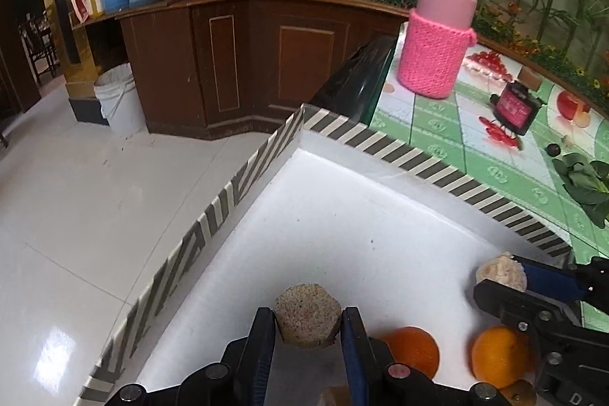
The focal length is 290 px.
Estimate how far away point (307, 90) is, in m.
1.202
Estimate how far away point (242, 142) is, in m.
1.369
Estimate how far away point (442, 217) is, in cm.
18.3
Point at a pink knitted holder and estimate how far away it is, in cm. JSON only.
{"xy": [434, 48], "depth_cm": 25.2}
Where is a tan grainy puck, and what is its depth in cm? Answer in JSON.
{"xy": [309, 315], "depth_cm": 11.4}
